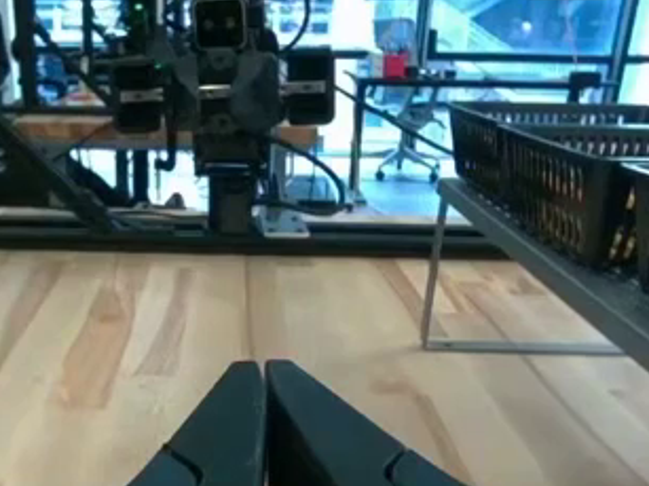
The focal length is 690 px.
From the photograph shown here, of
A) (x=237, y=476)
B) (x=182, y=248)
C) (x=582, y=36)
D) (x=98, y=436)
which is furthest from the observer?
(x=582, y=36)

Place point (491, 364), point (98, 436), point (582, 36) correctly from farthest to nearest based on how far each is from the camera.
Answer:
1. point (582, 36)
2. point (491, 364)
3. point (98, 436)

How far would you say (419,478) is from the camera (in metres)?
0.069

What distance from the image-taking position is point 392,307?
64.2cm

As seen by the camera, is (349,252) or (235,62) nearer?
(235,62)

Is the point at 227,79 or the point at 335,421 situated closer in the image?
the point at 335,421

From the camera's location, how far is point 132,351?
514 mm

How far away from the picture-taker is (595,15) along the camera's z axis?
3654 millimetres

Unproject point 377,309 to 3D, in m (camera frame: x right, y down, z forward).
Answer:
(0.044, 0.061, 0.634)

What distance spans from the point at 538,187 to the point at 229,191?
1.353 feet

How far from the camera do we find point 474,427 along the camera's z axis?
459mm

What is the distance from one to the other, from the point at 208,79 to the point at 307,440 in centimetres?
53.1

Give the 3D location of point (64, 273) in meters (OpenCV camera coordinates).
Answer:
(-0.262, 0.030, 0.664)

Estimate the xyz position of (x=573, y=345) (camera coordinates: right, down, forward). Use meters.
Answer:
(0.199, 0.085, 0.595)

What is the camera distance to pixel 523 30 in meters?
3.622

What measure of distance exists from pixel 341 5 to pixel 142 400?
10.764 ft

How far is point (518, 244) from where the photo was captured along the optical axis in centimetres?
39.6

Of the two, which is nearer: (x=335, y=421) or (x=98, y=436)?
(x=335, y=421)

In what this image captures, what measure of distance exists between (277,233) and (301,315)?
0.578ft

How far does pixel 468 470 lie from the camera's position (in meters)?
0.414

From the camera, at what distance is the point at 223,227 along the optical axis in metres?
0.754

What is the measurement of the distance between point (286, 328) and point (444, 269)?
0.789 feet

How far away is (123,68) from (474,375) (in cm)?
36.9
